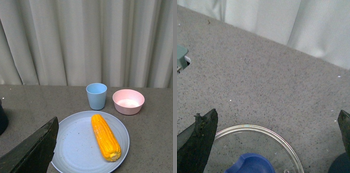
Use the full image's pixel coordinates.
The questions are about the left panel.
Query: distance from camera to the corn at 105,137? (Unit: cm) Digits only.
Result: 37.8
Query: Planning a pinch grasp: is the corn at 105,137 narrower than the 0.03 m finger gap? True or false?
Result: False
